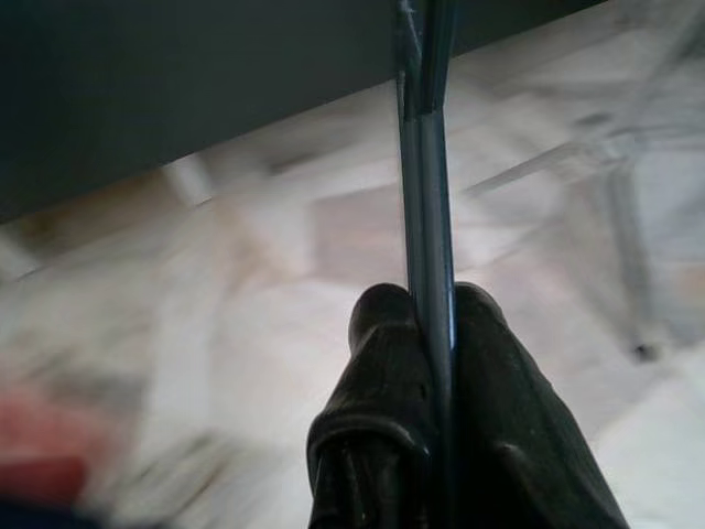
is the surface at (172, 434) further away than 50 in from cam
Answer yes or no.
no
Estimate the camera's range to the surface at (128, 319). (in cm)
around 85.4 cm
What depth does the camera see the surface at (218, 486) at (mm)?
around 709 mm
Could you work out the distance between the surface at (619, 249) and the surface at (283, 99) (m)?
around 0.686 m
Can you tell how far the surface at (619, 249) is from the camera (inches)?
around 32.8 in
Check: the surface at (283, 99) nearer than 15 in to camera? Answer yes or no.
no
